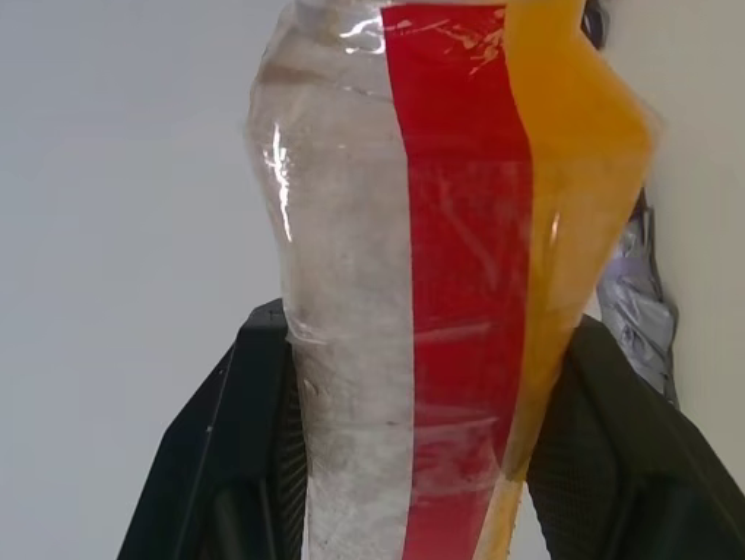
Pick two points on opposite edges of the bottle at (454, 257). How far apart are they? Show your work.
Real span ≈ 3.9 cm
Edge pixels: (279, 257), (609, 257)
Span in pixels = 609 - 279 = 330 px
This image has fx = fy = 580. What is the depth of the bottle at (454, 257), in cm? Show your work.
Depth = focal length × real span / span in pixels = 580 × 3.9 / 330 = 6.9 cm
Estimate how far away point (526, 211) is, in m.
0.06
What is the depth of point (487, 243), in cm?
6.2
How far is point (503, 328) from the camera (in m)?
0.07
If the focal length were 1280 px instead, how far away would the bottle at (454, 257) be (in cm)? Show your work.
Depth = focal length × real span / span in pixels = 1280 × 3.9 / 330 = 15.1 cm
